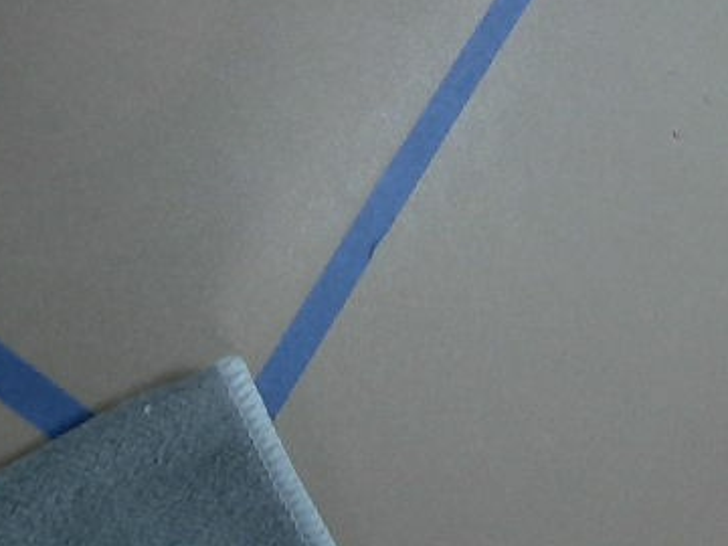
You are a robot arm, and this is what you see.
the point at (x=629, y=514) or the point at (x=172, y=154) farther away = the point at (x=629, y=514)
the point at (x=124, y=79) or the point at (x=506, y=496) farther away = the point at (x=506, y=496)
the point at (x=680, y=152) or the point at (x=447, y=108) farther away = the point at (x=680, y=152)
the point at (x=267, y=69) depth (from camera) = 24.7 cm
